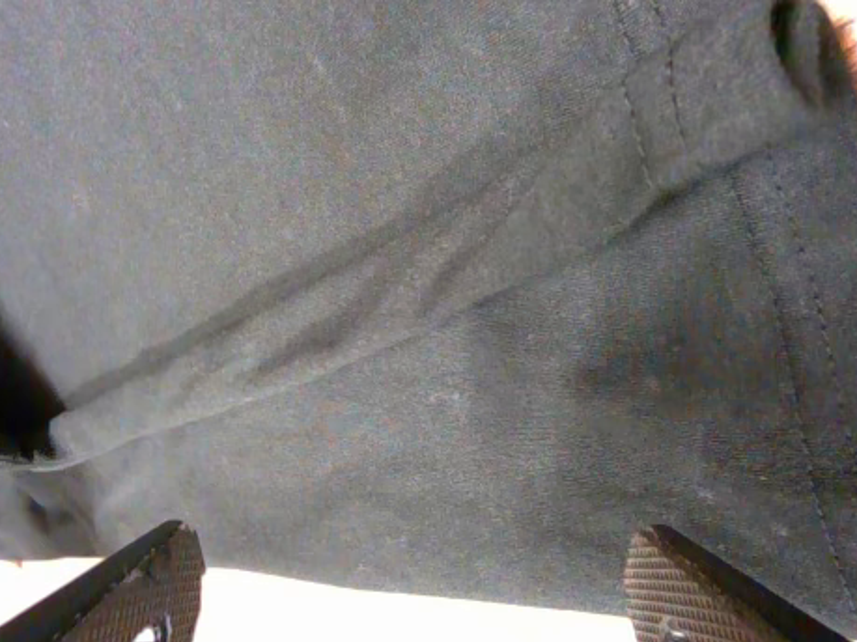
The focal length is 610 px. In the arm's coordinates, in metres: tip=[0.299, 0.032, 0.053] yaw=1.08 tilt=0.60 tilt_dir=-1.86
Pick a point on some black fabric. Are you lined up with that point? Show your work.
Black fabric: pixel (421, 280)
Spot straight below the gripper: (566, 368)
Offset right in the picture ≈ -0.040 m
Offset up in the picture ≈ 0.011 m
Picture right, in the arm's axes = (cos(yaw), sin(yaw)) = (cos(1.08), sin(1.08)) = (0.471, 0.882)
Picture up, in the arm's axes = (-sin(yaw), cos(yaw)) = (-0.882, 0.471)
Move = offset right × picture right + offset up × picture up = -0.040 × (0.471, 0.882) + 0.011 × (-0.882, 0.471) = (-0.029, -0.030) m
Goal = tip + move = (0.299, 0.032) + (-0.029, -0.030) = (0.270, 0.002) m
Length of the move = √((-0.029)² + (-0.030)²) = 0.042 m
Lined up (within 0.02 m)? 0.042 ≥ 0.02, so no
